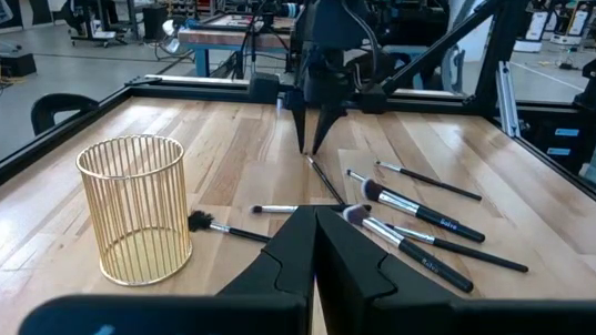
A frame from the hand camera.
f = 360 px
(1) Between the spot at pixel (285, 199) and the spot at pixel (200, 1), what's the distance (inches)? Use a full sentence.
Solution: The spot at pixel (200, 1) lies at a distance from the spot at pixel (285, 199) of about 187 in.
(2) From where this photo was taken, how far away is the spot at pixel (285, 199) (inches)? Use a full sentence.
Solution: The spot at pixel (285, 199) lies at roughly 16 in from the camera.
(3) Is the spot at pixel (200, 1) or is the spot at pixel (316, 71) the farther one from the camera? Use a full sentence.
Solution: Between the spot at pixel (200, 1) and the spot at pixel (316, 71), the object deeper in the scene is the spot at pixel (200, 1).
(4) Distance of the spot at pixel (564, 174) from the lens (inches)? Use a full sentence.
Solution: The range from the camera to the spot at pixel (564, 174) is 20 in.
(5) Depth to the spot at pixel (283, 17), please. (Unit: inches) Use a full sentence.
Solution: In camera coordinates, the spot at pixel (283, 17) has a depth of 69 in.
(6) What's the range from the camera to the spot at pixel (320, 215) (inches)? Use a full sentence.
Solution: Seen from the camera, the spot at pixel (320, 215) lies at a depth of 4 in.
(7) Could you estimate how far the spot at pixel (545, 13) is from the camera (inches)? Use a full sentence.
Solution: From the viewpoint of this photo, the spot at pixel (545, 13) is 159 in away.
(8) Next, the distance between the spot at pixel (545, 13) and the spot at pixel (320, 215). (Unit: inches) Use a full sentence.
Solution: The spot at pixel (545, 13) and the spot at pixel (320, 215) sit about 201 in from each other.
